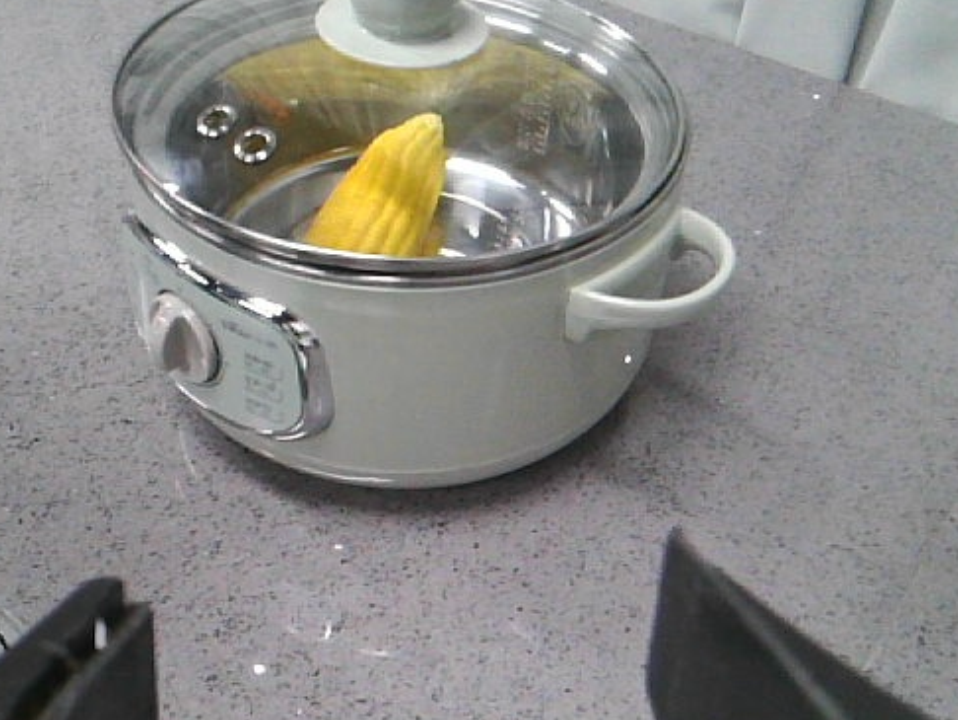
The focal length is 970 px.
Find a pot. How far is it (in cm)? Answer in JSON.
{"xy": [448, 367], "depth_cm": 36.1}
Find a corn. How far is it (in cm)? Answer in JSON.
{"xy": [377, 214], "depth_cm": 43.1}
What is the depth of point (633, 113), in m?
0.428
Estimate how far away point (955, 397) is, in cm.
48.1
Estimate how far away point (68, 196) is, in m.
0.596
